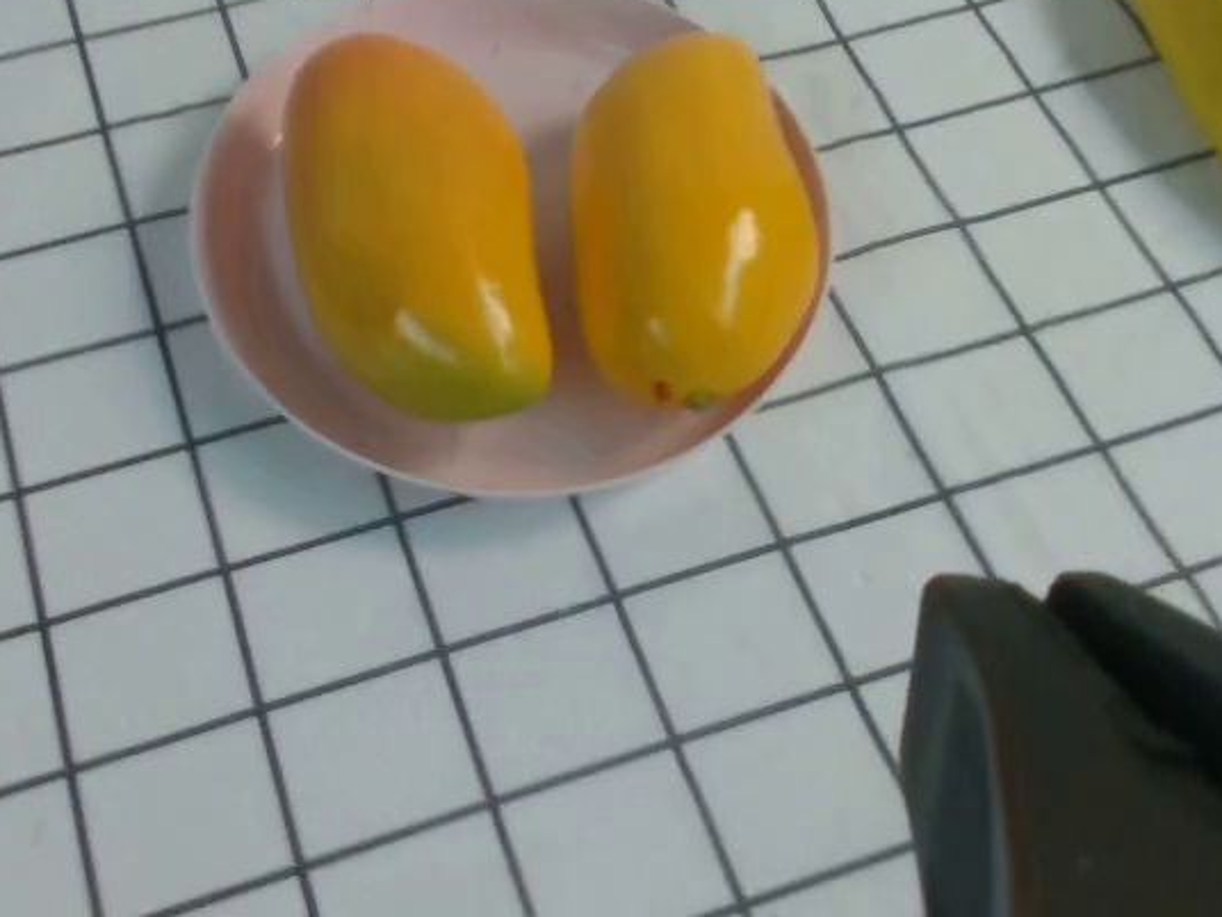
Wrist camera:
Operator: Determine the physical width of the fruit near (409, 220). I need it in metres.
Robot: About 0.063 m across.
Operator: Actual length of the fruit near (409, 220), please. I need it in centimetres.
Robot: It measures roughly 11.1 cm.
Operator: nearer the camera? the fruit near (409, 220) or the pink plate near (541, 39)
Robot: The fruit is nearer.
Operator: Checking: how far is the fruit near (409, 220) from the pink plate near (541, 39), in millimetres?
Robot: I get 131 mm.
